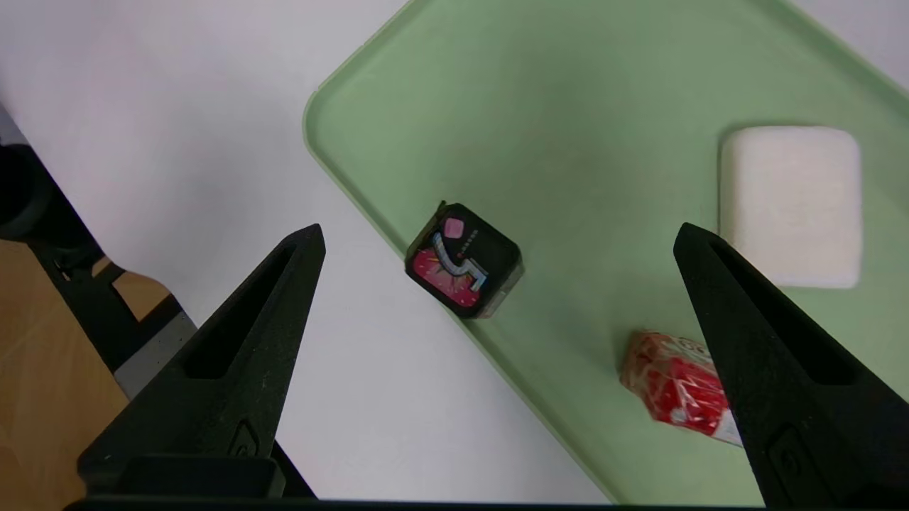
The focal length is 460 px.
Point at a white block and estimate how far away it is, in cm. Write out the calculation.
Position in the image: (790, 165)
Opposite edges: (791, 126), (791, 285)
Apparent span = 285 - 126 = 159 px
True span ≈ 8.4 cm
Depth = focal length · true span / apparent span = 460 · 8.4 / 159 = 24.3 cm
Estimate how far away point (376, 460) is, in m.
0.28
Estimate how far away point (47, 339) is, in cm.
121.4
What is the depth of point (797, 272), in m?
0.23
